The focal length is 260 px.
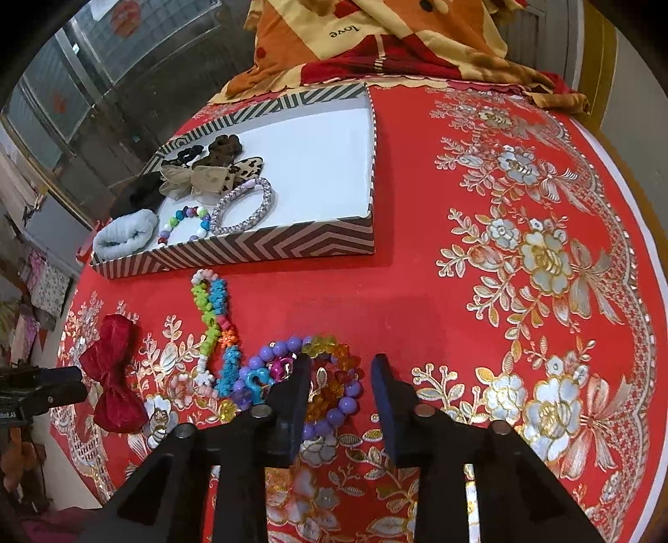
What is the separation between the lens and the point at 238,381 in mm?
138

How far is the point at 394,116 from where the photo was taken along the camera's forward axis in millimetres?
240

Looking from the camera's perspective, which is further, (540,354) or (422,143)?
(422,143)

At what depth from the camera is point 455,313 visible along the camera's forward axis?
13.8 cm

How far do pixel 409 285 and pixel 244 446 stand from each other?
0.409 ft

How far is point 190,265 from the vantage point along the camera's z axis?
0.186 m

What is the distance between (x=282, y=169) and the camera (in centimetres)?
22.1

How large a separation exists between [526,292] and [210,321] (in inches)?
8.26

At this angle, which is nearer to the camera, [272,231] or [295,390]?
[295,390]

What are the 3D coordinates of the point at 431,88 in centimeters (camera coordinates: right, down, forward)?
(14.1, -30.7, 26.9)

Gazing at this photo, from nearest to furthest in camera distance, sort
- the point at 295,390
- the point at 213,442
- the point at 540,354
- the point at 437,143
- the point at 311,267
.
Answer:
the point at 213,442, the point at 295,390, the point at 540,354, the point at 311,267, the point at 437,143

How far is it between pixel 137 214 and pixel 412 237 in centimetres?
28.0

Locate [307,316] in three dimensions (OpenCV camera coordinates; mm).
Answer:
(-17, 12, 156)

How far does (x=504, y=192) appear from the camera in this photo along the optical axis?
167 millimetres

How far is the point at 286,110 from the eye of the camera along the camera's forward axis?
25.8 centimetres

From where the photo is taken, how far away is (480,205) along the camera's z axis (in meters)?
0.166
